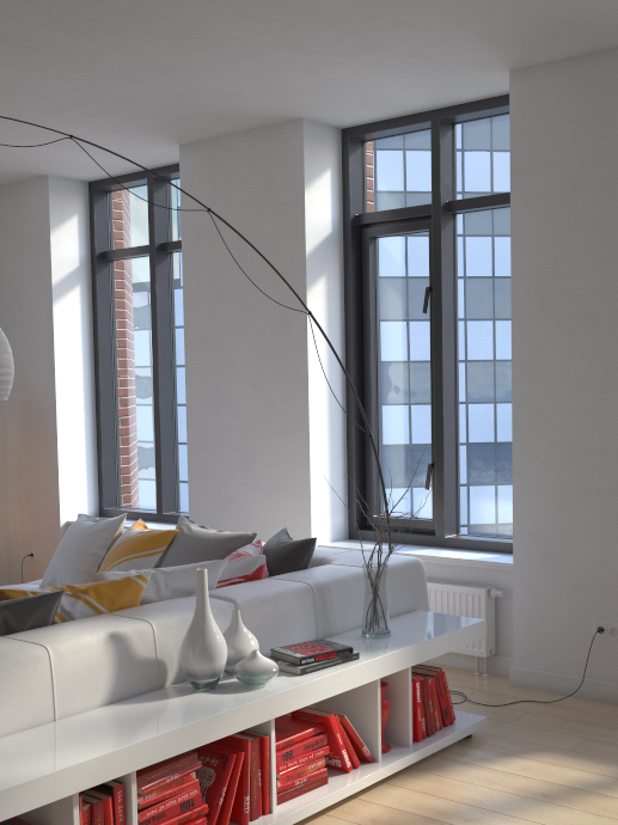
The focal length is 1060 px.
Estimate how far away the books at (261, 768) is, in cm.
356.1
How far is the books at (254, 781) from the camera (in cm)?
354.9
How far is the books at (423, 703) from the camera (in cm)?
431.8
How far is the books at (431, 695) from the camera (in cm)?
442.2
